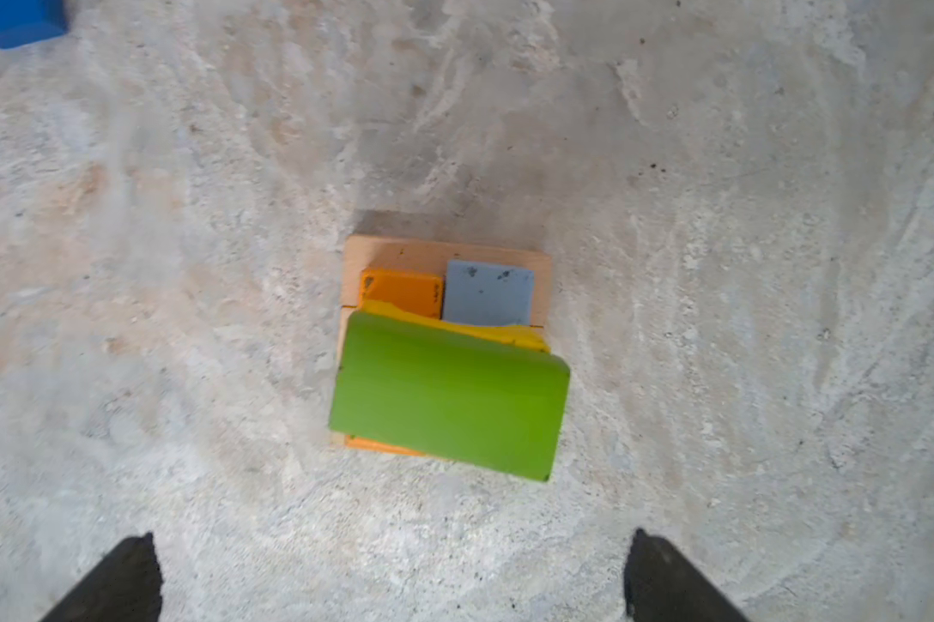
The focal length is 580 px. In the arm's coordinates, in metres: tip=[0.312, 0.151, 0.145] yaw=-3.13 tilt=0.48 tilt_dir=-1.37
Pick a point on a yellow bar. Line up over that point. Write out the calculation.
Yellow bar: pixel (451, 331)
Spot straight below the gripper: (405, 445)
Offset right in the picture ~ 0.012 m
Offset up in the picture ~ 0.027 m
Picture right, in the arm's axes = (cos(yaw), sin(yaw)) = (cos(-3.13), sin(-3.13)) = (-1.000, -0.012)
Picture up, in the arm's axes = (-sin(yaw), cos(yaw)) = (0.012, -1.000)
Move = offset right * picture right + offset up * picture up = 0.012 * (-1.000, -0.012) + 0.027 * (0.012, -1.000) = (-0.012, -0.027) m
Goal = tip + move = (0.312, 0.151) + (-0.012, -0.027) = (0.300, 0.124) m
Length of the move = sqrt((-0.012)**2 + (-0.027)**2) = 0.030 m
Already lined up (within 0.02 m)? 0.030 >= 0.02, so no
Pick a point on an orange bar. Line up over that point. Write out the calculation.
Orange bar: pixel (400, 292)
Spot straight below the gripper: (405, 445)
Offset right in the picture ~ -0.005 m
Offset up in the picture ~ 0.034 m
Picture right, in the arm's axes = (cos(yaw), sin(yaw)) = (cos(-3.13), sin(-3.13)) = (-1.000, -0.012)
Picture up, in the arm's axes = (-sin(yaw), cos(yaw)) = (0.012, -1.000)
Move = offset right * picture right + offset up * picture up = -0.005 * (-1.000, -0.012) + 0.034 * (0.012, -1.000) = (0.005, -0.034) m
Goal = tip + move = (0.312, 0.151) + (0.005, -0.034) = (0.317, 0.117) m
Length of the move = sqrt(0.005**2 + (-0.034)**2) = 0.034 m
Already lined up (within 0.02 m)? 0.034 >= 0.02, so no
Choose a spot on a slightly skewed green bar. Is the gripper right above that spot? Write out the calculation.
Slightly skewed green bar: pixel (450, 395)
Spot straight below the gripper: (405, 445)
Offset right in the picture ~ 0.011 m
Offset up in the picture ~ 0.013 m
Picture right, in the arm's axes = (cos(yaw), sin(yaw)) = (cos(-3.13), sin(-3.13)) = (-1.000, -0.012)
Picture up, in the arm's axes = (-sin(yaw), cos(yaw)) = (0.012, -1.000)
Move = offset right * picture right + offset up * picture up = 0.011 * (-1.000, -0.012) + 0.013 * (0.012, -1.000) = (-0.011, -0.013) m
Goal = tip + move = (0.312, 0.151) + (-0.011, -0.013) = (0.301, 0.138) m
Length of the move = sqrt((-0.011)**2 + (-0.013)**2) = 0.017 m
Lined up (within 0.02 m)? 0.017 < 0.02, so yes
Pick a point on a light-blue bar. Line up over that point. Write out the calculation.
Light-blue bar: pixel (488, 292)
Spot straight below the gripper: (405, 445)
Offset right in the picture ~ 0.025 m
Offset up in the picture ~ 0.034 m
Picture right, in the arm's axes = (cos(yaw), sin(yaw)) = (cos(-3.13), sin(-3.13)) = (-1.000, -0.012)
Picture up, in the arm's axes = (-sin(yaw), cos(yaw)) = (0.012, -1.000)
Move = offset right * picture right + offset up * picture up = 0.025 * (-1.000, -0.012) + 0.034 * (0.012, -1.000) = (-0.025, -0.034) m
Goal = tip + move = (0.312, 0.151) + (-0.025, -0.034) = (0.287, 0.117) m
Length of the move = sqrt((-0.025)**2 + (-0.034)**2) = 0.042 m
Already lined up (within 0.02 m)? 0.042 >= 0.02, so no
